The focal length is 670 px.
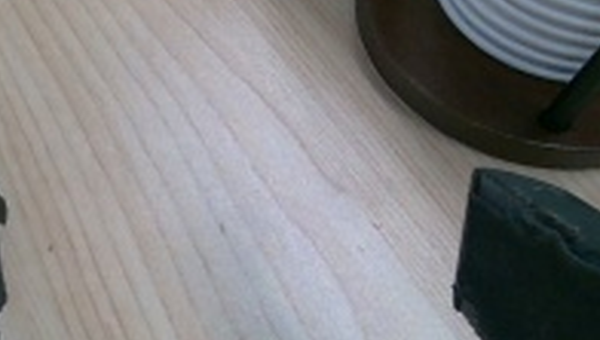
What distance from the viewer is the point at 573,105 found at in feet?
0.580

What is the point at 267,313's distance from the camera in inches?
6.68

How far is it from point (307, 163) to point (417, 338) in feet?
0.178

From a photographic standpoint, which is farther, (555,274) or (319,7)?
(319,7)

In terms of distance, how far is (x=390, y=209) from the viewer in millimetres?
186

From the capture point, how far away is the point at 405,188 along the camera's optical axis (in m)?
0.189

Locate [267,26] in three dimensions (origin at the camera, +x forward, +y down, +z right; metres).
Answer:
(0.212, -0.045, -0.011)

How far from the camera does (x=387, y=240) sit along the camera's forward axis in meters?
0.182

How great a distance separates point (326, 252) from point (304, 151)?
1.20 inches

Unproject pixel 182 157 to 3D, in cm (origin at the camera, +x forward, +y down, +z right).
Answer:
(18.8, -0.3, -3.4)

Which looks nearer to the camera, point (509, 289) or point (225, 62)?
point (509, 289)

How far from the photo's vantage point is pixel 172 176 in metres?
0.186

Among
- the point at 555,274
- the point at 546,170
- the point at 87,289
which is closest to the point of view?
the point at 555,274

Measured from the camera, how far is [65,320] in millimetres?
164

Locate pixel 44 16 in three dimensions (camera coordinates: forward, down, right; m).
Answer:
(0.208, -0.051, -0.084)

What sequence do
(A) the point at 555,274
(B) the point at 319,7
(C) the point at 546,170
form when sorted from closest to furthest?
(A) the point at 555,274 < (C) the point at 546,170 < (B) the point at 319,7

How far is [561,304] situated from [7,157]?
0.505 feet

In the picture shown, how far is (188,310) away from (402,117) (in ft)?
0.272

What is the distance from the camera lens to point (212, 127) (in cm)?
19.4

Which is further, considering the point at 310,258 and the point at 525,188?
the point at 310,258

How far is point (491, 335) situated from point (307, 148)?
102 mm

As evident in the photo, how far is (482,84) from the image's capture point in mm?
194
